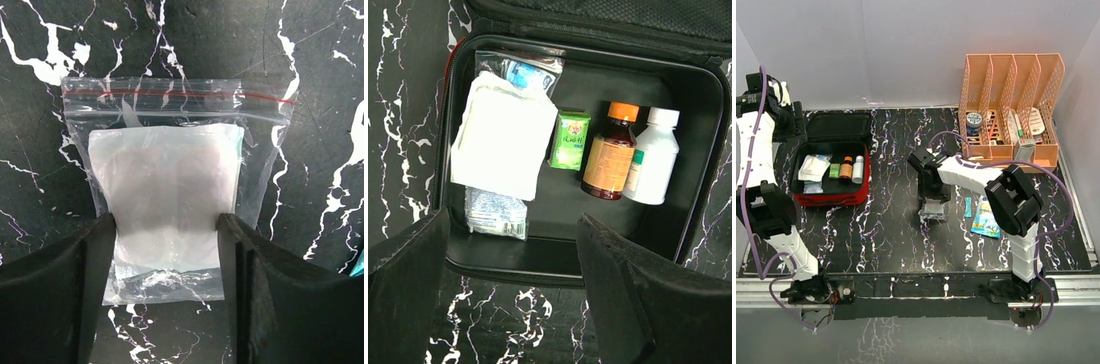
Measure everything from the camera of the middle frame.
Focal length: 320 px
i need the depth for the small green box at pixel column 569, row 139 0.331 m
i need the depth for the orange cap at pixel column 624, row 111 0.316 m
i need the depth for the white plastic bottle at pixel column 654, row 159 0.325 m
